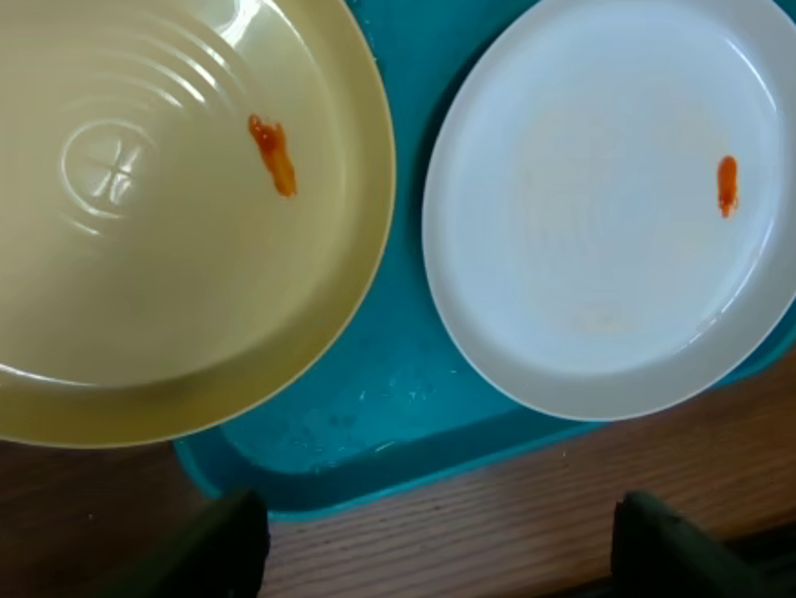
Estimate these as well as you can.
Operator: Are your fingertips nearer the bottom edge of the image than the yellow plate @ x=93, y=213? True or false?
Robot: true
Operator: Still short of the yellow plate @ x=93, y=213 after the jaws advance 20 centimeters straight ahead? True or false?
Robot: false
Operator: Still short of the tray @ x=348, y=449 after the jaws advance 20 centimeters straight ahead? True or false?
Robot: false
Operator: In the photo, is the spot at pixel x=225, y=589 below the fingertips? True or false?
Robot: true
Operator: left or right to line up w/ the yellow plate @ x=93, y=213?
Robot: left
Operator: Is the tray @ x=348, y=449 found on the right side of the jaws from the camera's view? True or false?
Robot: false
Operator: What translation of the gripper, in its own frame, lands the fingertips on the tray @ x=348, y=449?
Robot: left: 4.2 centimeters, then down: 10.4 centimeters, then forward: 14.1 centimeters
